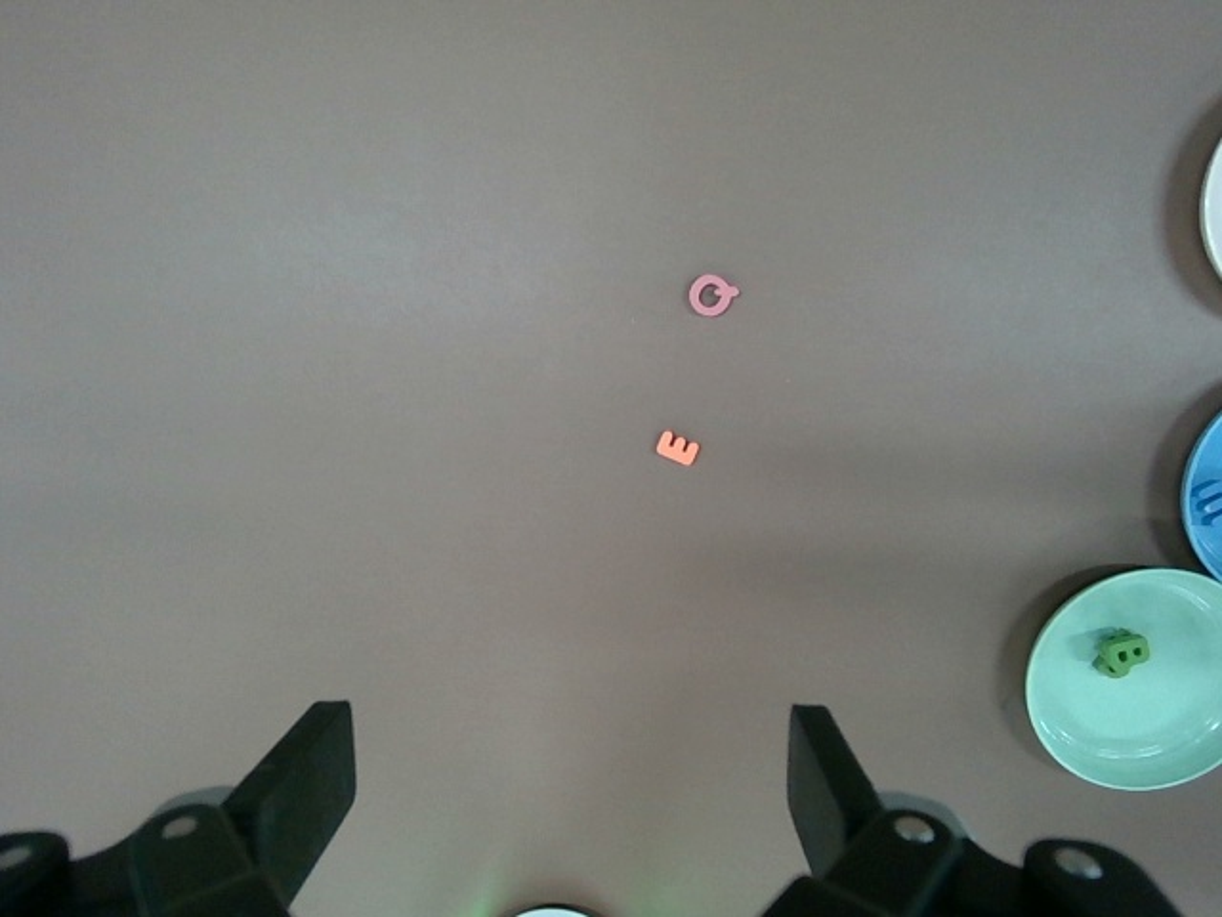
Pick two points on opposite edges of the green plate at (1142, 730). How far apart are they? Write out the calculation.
Physical size ≈ 19.0 cm
Edges: (1123, 574), (1123, 788)
Size in the image = 788 − 574 = 214 px
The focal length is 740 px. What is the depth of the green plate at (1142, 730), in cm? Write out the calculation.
Depth = focal length × physical size ÷ size in the image = 740 × 19.0 ÷ 214 = 65.7 cm
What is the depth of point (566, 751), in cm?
67.4
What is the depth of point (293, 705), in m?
0.677
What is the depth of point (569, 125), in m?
0.584
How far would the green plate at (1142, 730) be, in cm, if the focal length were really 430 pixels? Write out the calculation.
Depth = focal length × physical size ÷ size in the image = 430 × 19.0 ÷ 214 = 38.2 cm
